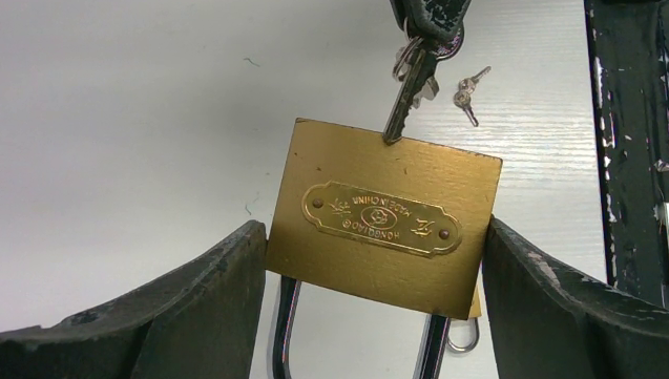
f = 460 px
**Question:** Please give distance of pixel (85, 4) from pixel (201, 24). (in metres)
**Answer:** 0.12m

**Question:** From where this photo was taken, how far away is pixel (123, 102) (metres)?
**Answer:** 0.44m

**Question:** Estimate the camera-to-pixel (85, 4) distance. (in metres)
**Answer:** 0.46m

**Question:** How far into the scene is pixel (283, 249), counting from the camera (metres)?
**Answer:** 0.14m

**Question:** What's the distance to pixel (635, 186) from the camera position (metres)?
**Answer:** 0.36m

